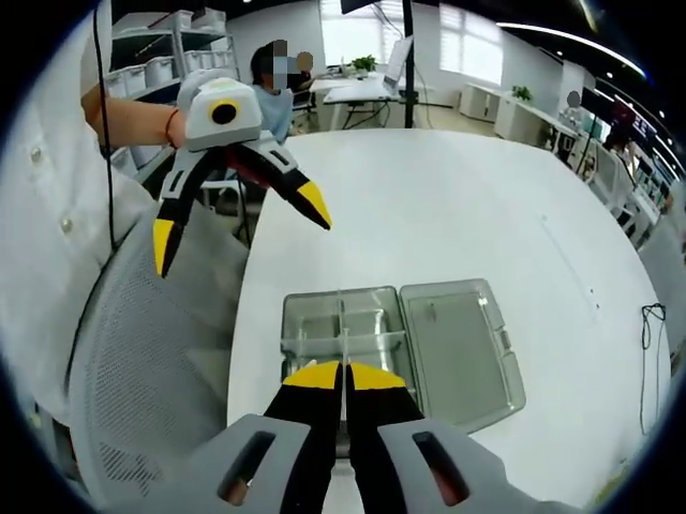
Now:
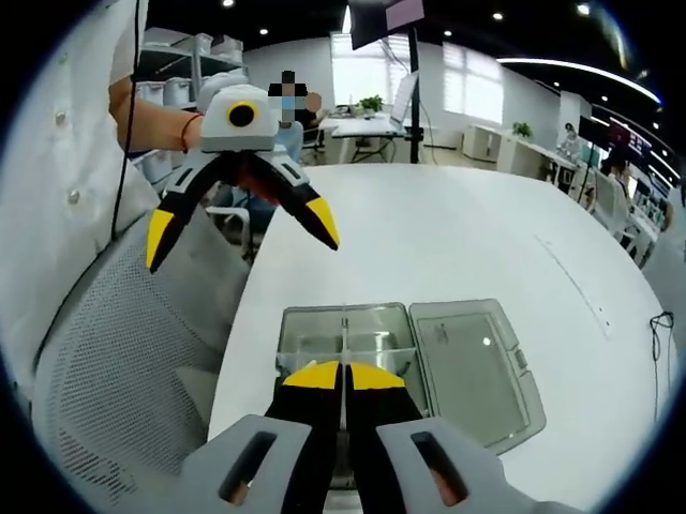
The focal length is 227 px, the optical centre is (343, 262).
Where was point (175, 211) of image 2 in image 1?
[174, 218]
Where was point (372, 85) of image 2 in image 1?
[364, 44]
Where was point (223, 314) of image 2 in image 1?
[227, 293]
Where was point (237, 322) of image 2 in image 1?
[241, 306]
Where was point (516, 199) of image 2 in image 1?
[513, 169]
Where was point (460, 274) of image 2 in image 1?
[452, 250]
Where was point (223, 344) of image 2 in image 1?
[231, 328]
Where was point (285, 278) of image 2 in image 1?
[283, 259]
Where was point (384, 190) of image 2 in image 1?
[378, 158]
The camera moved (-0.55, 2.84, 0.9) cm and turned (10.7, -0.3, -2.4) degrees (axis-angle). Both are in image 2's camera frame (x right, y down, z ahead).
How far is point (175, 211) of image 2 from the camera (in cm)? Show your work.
In image 1: (174, 218)
Lens distortion: too large to triangulate
Depth ≈ 13.9 cm
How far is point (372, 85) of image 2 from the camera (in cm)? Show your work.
In image 1: (364, 44)
Lens distortion: too large to triangulate
Depth ≈ 363.8 cm
